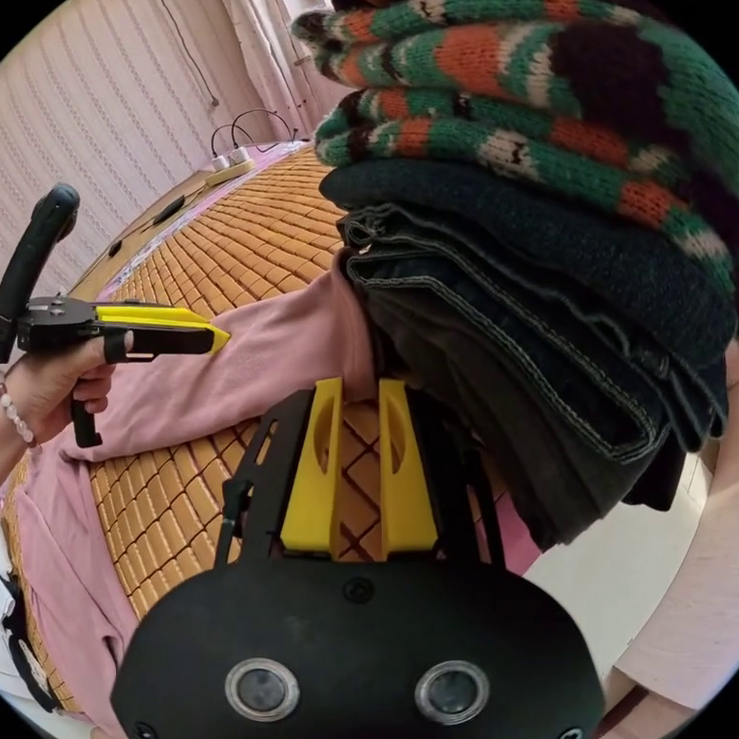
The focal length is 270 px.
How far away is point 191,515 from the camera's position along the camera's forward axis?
180 mm

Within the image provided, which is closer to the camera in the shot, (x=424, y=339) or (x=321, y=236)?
(x=424, y=339)

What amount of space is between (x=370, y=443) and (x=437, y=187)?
158 millimetres

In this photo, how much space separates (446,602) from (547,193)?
0.396 ft

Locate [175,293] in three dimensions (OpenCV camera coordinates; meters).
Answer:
(-0.330, -0.132, 0.372)

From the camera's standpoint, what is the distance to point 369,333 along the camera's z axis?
18.4 centimetres

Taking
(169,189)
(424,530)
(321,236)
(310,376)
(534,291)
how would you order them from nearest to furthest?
(424,530), (534,291), (310,376), (321,236), (169,189)

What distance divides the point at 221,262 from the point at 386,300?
0.35 m

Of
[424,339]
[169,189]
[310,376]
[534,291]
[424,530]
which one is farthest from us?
[169,189]

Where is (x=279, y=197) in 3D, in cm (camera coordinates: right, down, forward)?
(-18.1, -35.6, 46.5)

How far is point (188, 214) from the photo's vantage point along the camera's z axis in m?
0.64

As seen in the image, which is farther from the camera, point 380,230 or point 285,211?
point 285,211

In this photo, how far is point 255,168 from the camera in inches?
27.14

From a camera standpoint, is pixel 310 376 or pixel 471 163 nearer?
pixel 471 163

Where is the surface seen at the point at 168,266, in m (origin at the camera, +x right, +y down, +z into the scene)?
(-0.426, -0.225, 0.448)

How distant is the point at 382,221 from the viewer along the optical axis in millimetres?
137

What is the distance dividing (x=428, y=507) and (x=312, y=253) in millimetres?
325

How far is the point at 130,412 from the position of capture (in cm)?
23.9

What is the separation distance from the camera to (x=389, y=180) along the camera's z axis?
113 mm

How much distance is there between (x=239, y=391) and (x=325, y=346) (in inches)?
3.45

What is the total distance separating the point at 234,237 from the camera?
16.26 inches

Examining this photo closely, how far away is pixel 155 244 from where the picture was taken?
23.45 inches

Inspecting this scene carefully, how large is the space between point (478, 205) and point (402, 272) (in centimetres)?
6.3
